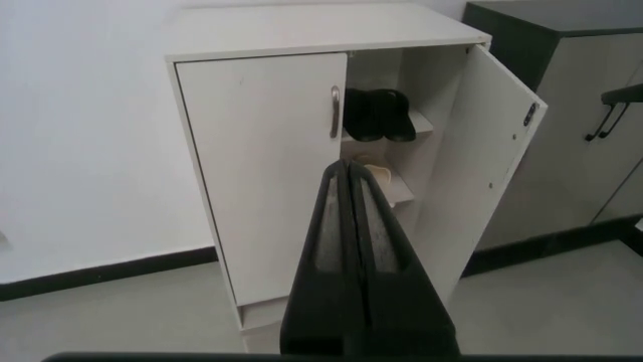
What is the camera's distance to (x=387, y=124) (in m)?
0.683

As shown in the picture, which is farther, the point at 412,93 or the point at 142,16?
the point at 412,93

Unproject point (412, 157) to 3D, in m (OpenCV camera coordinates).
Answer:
(0.229, -0.073, 0.823)

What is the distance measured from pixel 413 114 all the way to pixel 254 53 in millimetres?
436

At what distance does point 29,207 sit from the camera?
801mm

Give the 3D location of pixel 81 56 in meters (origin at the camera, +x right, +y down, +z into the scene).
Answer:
(-0.462, -0.252, 0.633)

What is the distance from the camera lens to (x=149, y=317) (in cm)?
93.7

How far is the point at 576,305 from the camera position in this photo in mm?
1071

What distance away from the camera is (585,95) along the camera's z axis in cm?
68.8

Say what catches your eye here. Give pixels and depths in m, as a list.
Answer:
- black slippers (377,114): 0.709 m

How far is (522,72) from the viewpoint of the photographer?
2.107ft

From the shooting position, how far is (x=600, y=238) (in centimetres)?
125.6

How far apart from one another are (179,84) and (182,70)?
0.064ft

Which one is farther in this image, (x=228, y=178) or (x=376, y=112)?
(x=376, y=112)

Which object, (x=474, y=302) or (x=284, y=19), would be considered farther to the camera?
(x=474, y=302)

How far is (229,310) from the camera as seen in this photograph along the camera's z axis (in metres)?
0.963

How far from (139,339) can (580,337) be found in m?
1.296

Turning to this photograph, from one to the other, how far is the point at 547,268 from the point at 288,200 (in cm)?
104.1
